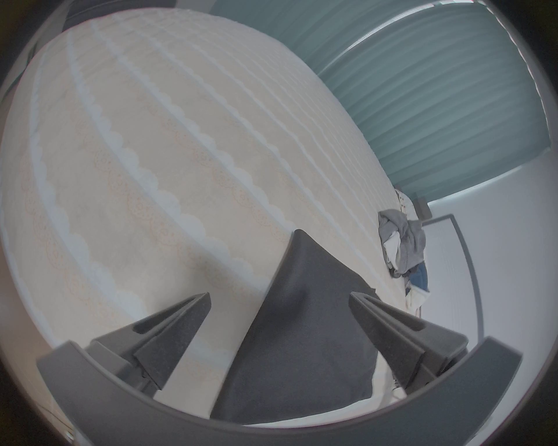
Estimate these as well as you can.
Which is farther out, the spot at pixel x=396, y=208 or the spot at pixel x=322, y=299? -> Farther: the spot at pixel x=396, y=208
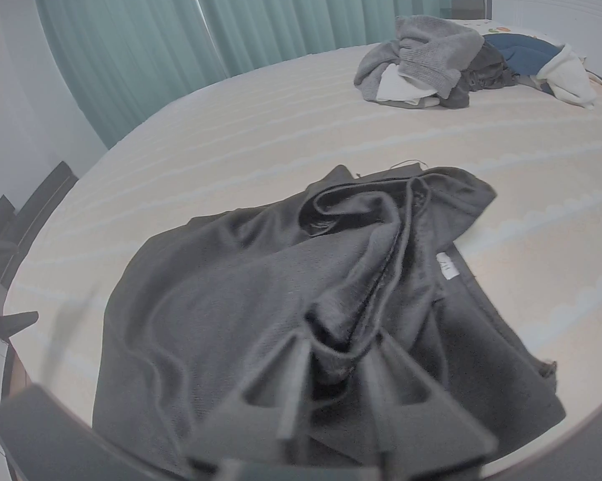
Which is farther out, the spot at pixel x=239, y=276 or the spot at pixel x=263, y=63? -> Farther: the spot at pixel x=263, y=63
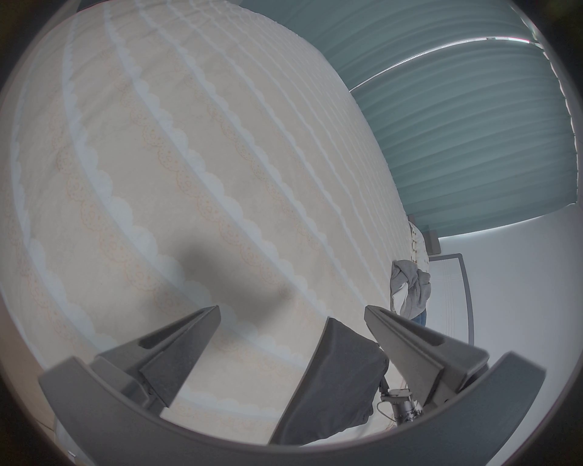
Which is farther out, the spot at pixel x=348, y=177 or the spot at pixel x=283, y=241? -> Farther: the spot at pixel x=348, y=177
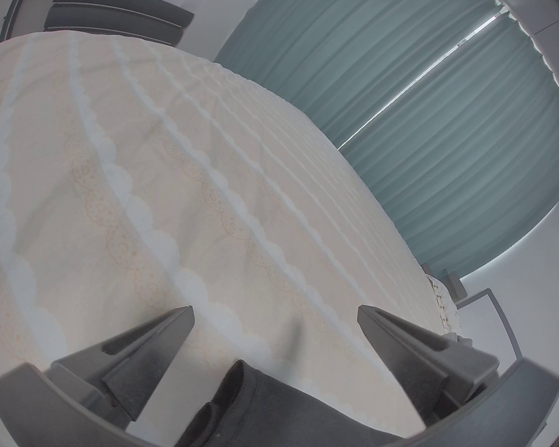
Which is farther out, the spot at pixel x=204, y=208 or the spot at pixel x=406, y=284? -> Farther: the spot at pixel x=406, y=284
